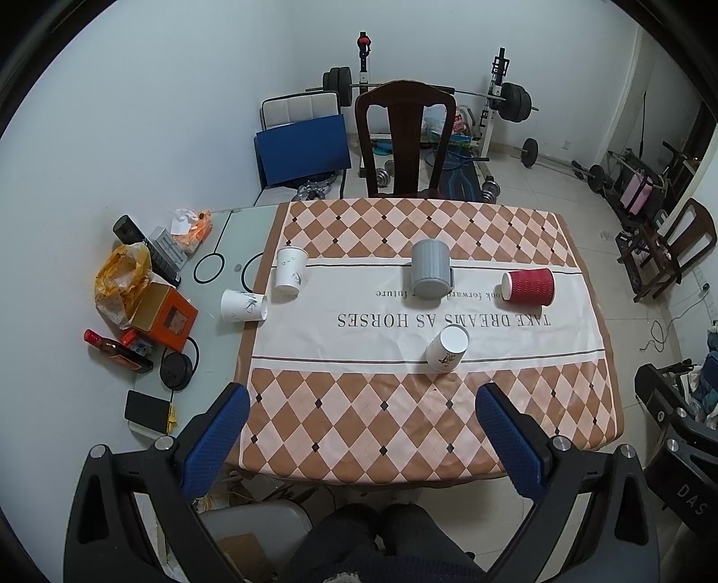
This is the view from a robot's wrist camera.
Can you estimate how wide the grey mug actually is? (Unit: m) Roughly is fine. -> I'd estimate 0.08 m.
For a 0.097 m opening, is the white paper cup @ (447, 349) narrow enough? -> Yes
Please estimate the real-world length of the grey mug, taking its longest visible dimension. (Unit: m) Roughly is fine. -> Roughly 0.11 m.
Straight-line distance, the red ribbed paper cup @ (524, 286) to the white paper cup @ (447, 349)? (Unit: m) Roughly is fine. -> It's about 0.22 m.
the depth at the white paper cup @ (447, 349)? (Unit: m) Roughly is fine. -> Maybe 0.40 m.
